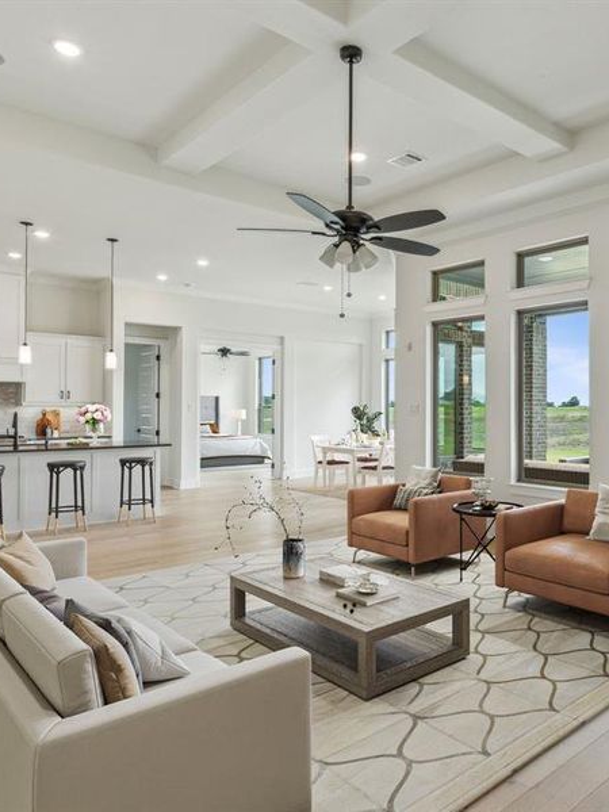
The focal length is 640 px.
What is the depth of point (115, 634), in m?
2.014
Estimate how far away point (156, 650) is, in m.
2.082
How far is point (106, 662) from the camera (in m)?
1.817
